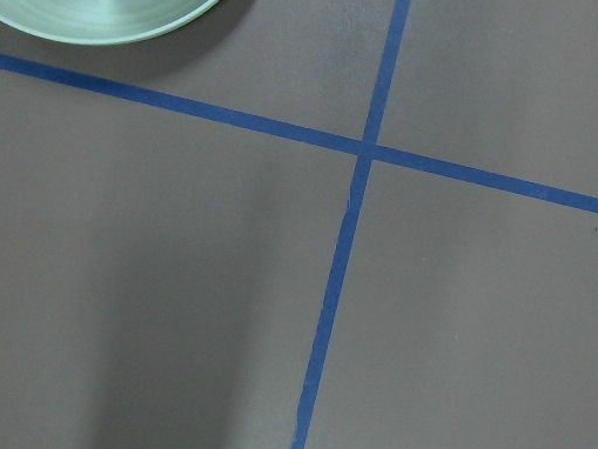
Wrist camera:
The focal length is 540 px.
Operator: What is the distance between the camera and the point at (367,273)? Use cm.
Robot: 35.8 centimetres
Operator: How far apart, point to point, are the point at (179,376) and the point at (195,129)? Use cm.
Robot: 16.3 centimetres
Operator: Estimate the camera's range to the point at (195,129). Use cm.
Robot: 36.8 centimetres
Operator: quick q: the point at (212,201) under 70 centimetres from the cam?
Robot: yes
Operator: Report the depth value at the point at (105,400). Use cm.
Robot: 35.3 centimetres
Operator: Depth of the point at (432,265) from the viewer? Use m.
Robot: 0.358 metres
